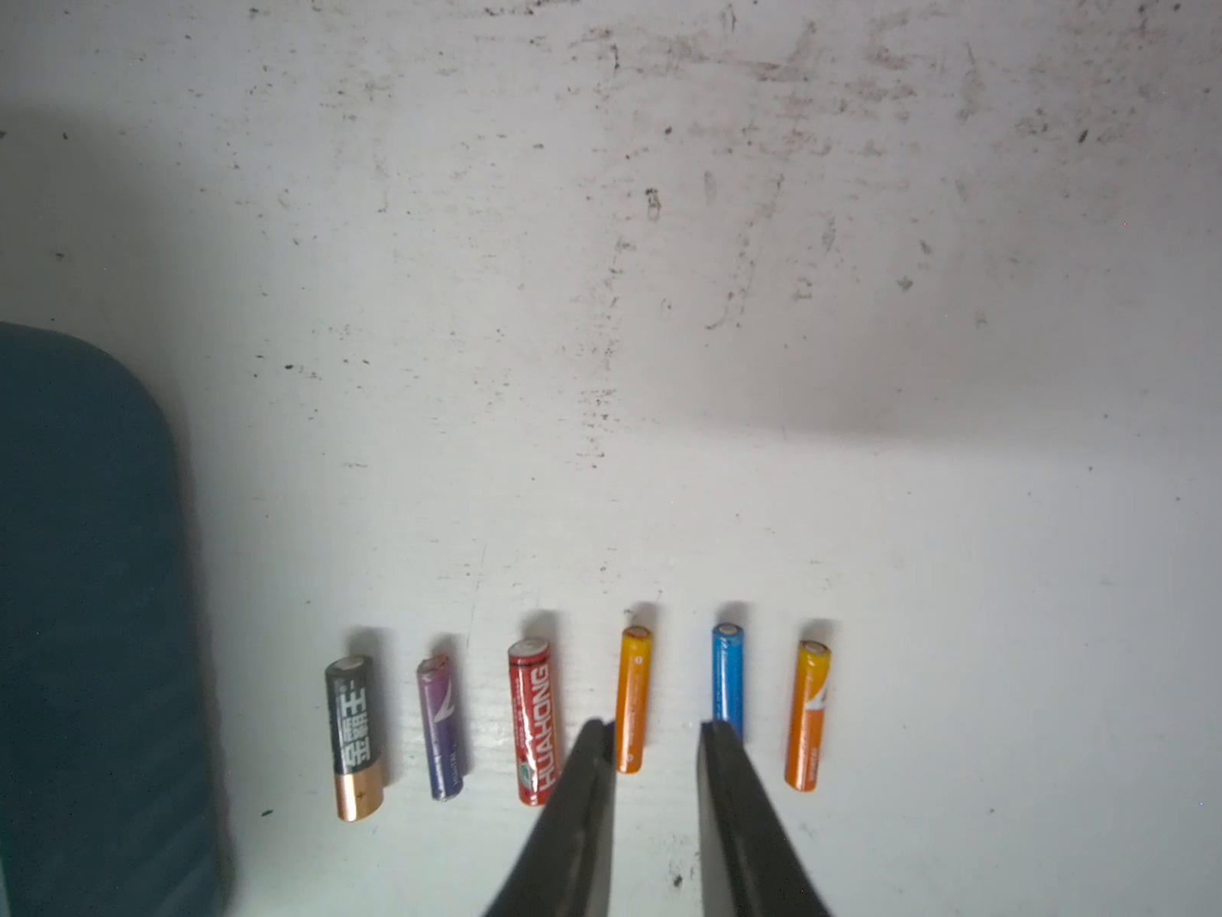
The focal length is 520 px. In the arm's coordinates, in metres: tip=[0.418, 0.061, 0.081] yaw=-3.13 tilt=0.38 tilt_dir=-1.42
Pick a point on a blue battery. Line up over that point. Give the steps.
Blue battery: pixel (726, 635)
Spot straight below the gripper: (658, 603)
Error right in the picture ~ 0.022 m
Error up in the picture ~ -0.006 m
Picture right, in the arm's axes = (cos(yaw), sin(yaw)) = (cos(-3.13), sin(-3.13)) = (-1.000, -0.012)
Picture up, in the arm's axes = (-sin(yaw), cos(yaw)) = (0.012, -1.000)
Move = error right * picture right + error up * picture up = 0.022 * (-1.000, -0.012) + (-0.006) * (0.012, -1.000) = (-0.022, 0.006) m
Target = tip + move = (0.418, 0.061) + (-0.022, 0.006) = (0.396, 0.067) m
Length of the move = sqrt((-0.022)**2 + 0.006**2) = 0.023 m
Lined up before the move (within 0.02 m)? 0.023 >= 0.02, so no
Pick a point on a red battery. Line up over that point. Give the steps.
Red battery: pixel (538, 772)
Spot straight below the gripper: (658, 603)
Error right in the picture ~ -0.038 m
Error up in the picture ~ -0.049 m
Picture right, in the arm's axes = (cos(yaw), sin(yaw)) = (cos(-3.13), sin(-3.13)) = (-1.000, -0.012)
Picture up, in the arm's axes = (-sin(yaw), cos(yaw)) = (0.012, -1.000)
Move = error right * picture right + error up * picture up = -0.038 * (-1.000, -0.012) + (-0.049) * (0.012, -1.000) = (0.037, 0.049) m
Target = tip + move = (0.418, 0.061) + (0.037, 0.049) = (0.455, 0.110) m
Length of the move = sqrt(0.037**2 + 0.049**2) = 0.061 m
Lined up before the move (within 0.02 m)? 0.061 >= 0.02, so no
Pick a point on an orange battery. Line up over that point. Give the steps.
Orange battery: pixel (813, 660)
Spot straight below the gripper: (658, 603)
Error right in the picture ~ 0.048 m
Error up in the picture ~ -0.013 m
Picture right, in the arm's axes = (cos(yaw), sin(yaw)) = (cos(-3.13), sin(-3.13)) = (-1.000, -0.012)
Picture up, in the arm's axes = (-sin(yaw), cos(yaw)) = (0.012, -1.000)
Move = error right * picture right + error up * picture up = 0.048 * (-1.000, -0.012) + (-0.013) * (0.012, -1.000) = (-0.048, 0.012) m
Target = tip + move = (0.418, 0.061) + (-0.048, 0.012) = (0.370, 0.073) m
Length of the move = sqrt((-0.048)**2 + 0.012**2) = 0.049 m
Lined up before the move (within 0.02 m)? 0.049 >= 0.02, so no
